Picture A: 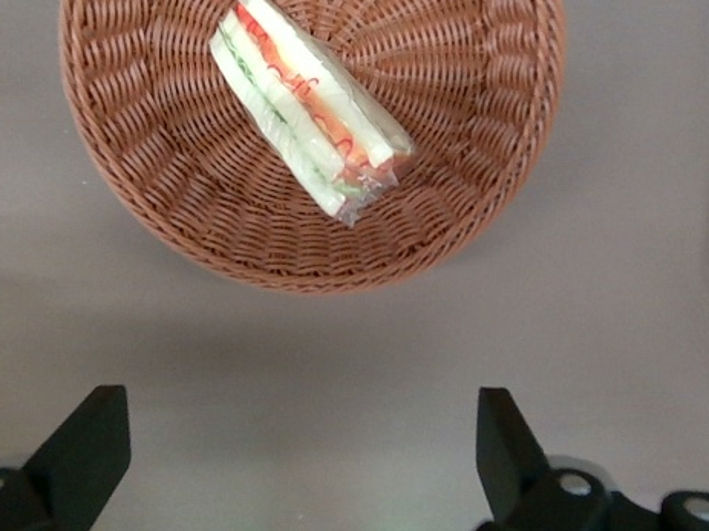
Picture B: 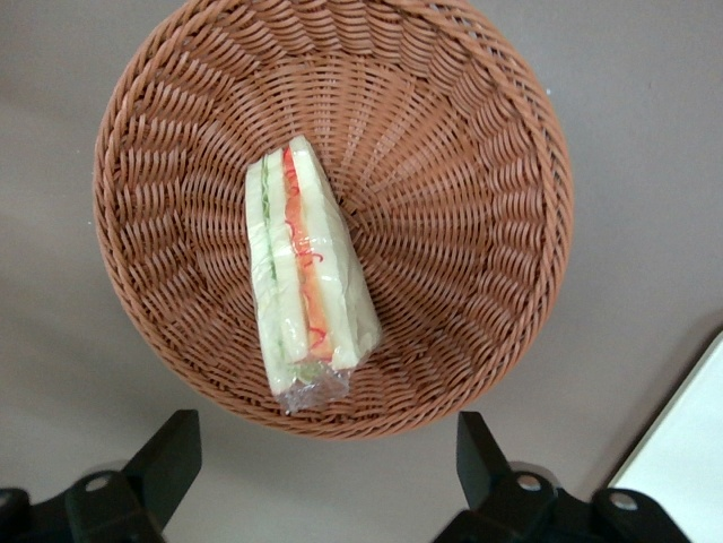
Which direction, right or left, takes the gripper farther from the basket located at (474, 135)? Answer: Left
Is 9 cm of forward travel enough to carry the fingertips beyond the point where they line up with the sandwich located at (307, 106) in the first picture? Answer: No
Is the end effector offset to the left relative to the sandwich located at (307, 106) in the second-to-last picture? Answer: No
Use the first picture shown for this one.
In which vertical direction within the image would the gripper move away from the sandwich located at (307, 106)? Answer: Down
